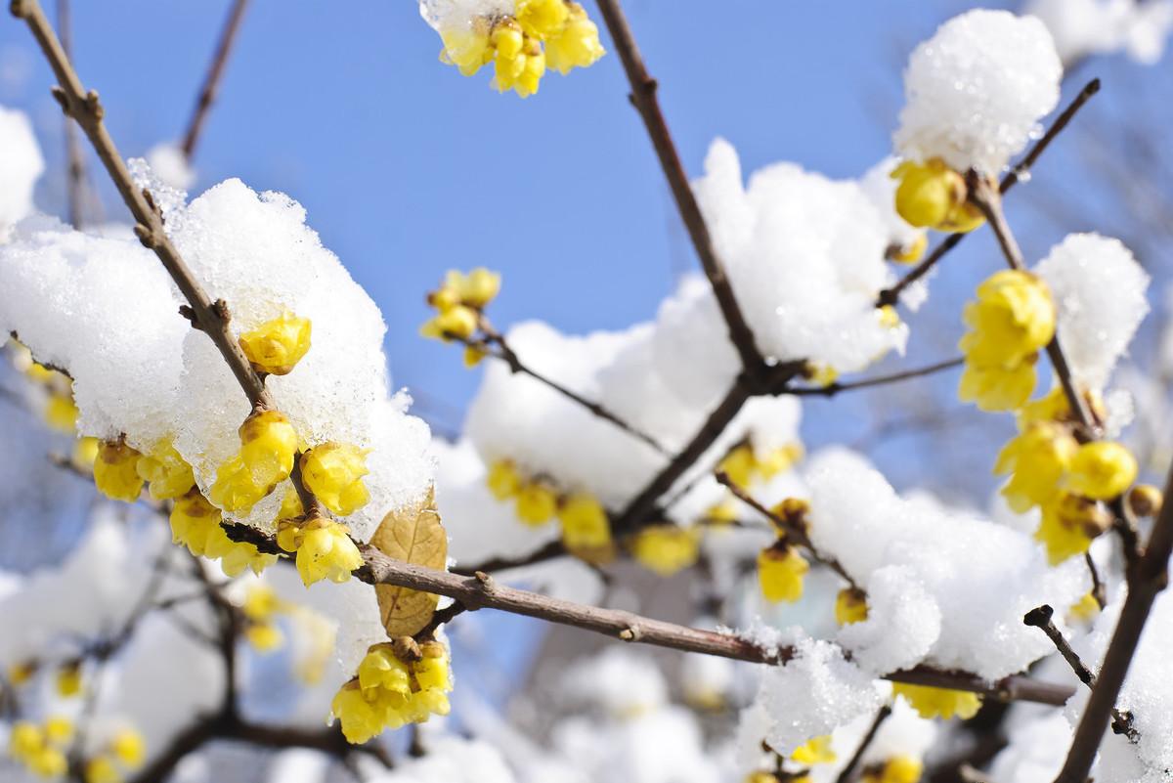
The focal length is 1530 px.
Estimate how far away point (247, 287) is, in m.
0.48
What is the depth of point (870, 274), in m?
0.76
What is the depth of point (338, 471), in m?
0.46
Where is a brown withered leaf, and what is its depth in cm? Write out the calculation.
Position in the image: (416, 549)
Edges: (401, 635), (429, 490)
Span in the image = sqrt((429 - 401)^2 + (635 - 490)^2) = 148 px
Physical span: about 5.0 cm
Depth = focal length * physical span / span in the image = 1530 * 5.0 / 148 = 51.7 cm
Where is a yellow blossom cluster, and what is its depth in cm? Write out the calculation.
Position in the image: (1062, 477)
Edges: (1033, 405), (1087, 545)
Span in the image = sqrt((1087 - 1033)^2 + (545 - 405)^2) = 150 px
Physical span: about 4.4 cm
Depth = focal length * physical span / span in the image = 1530 * 4.4 / 150 = 44.9 cm
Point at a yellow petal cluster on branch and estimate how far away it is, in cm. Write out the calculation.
Position in the image: (1005, 339)
Edges: (986, 410), (1021, 272)
Span in the image = sqrt((1021 - 986)^2 + (410 - 272)^2) = 142 px
Physical span: about 4.2 cm
Depth = focal length * physical span / span in the image = 1530 * 4.2 / 142 = 45.3 cm
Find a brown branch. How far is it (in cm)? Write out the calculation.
Position in the image: (661, 633)
Edges: (356, 575), (1060, 704)
Span in the image = sqrt((1060 - 356)^2 + (704 - 575)^2) = 716 px
Physical span: about 23.7 cm
Depth = focal length * physical span / span in the image = 1530 * 23.7 / 716 = 50.6 cm
